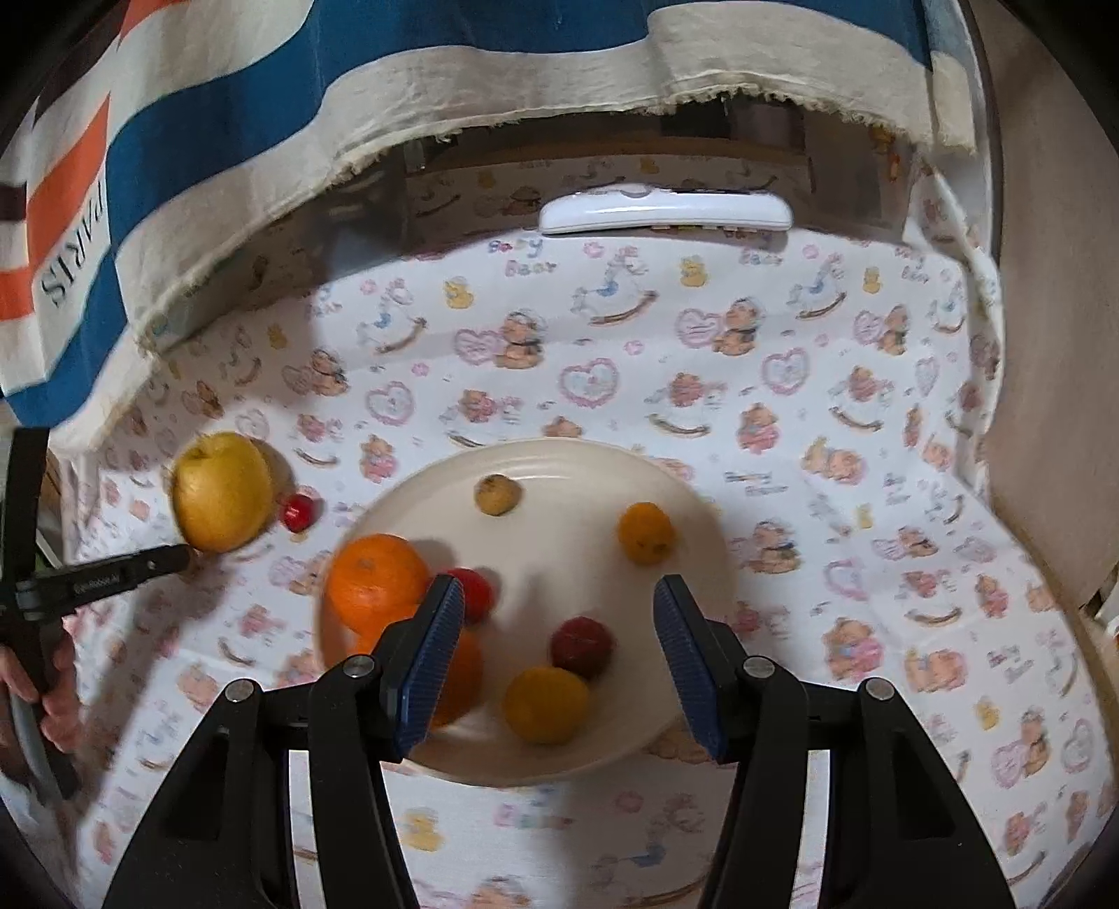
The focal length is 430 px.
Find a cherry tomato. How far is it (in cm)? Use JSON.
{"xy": [475, 588], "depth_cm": 18.0}
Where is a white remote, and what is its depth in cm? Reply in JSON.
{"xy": [619, 206], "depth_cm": 19.2}
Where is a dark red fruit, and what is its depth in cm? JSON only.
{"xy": [580, 648], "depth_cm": 15.3}
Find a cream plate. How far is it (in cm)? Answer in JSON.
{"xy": [553, 554], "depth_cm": 21.6}
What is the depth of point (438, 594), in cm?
10.3
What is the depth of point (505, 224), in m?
0.273
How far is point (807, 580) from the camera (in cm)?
18.4
